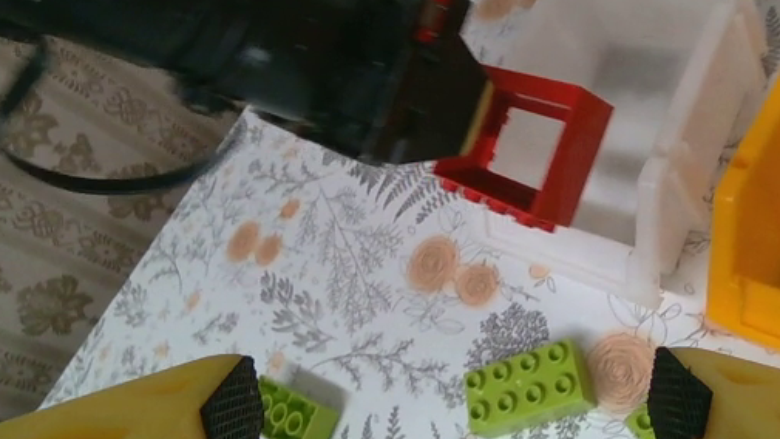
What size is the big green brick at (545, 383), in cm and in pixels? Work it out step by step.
Actual size ≈ 6.4 cm
Edge pixels: (468, 406), (587, 372)
Size in the image = √((587 − 468)² + (406 − 372)²) = 124 px
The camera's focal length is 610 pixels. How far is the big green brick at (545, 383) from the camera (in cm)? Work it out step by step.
Depth = focal length × actual size ÷ size in the image = 610 × 6.4 ÷ 124 = 31.5 cm
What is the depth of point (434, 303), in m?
0.388
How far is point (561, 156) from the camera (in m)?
0.256
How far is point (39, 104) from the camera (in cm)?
58.7
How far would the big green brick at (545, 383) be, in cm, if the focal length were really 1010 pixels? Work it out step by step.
Depth = focal length × actual size ÷ size in the image = 1010 × 6.4 ÷ 124 = 52.1 cm
